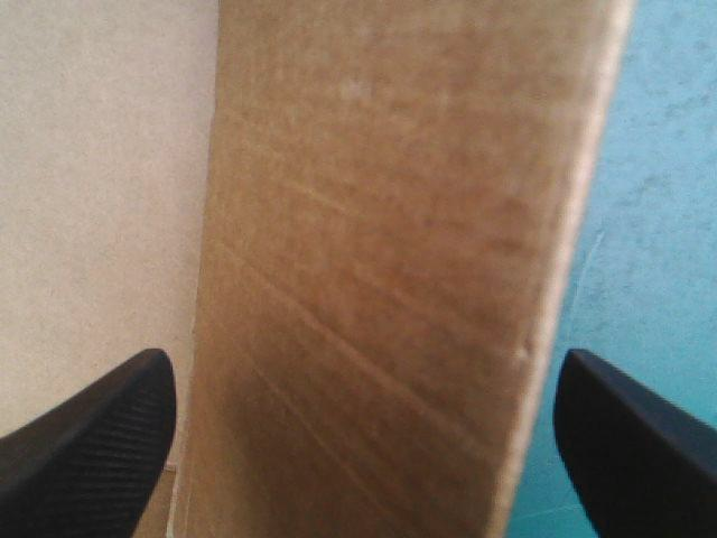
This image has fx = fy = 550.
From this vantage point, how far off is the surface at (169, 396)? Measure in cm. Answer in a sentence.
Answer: Measured from the camera, the surface at (169, 396) is 11.9 cm away.
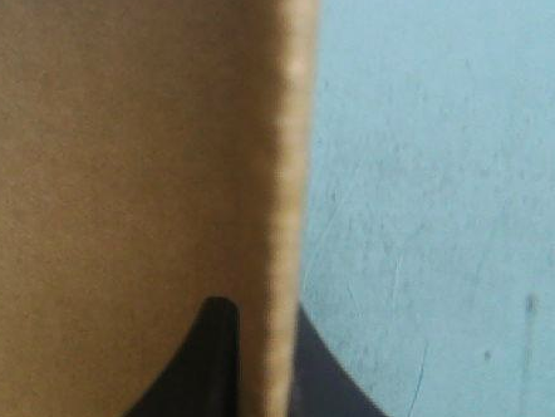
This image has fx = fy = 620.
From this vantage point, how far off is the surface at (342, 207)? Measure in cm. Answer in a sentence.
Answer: Measured from the camera, the surface at (342, 207) is 34.6 cm away.
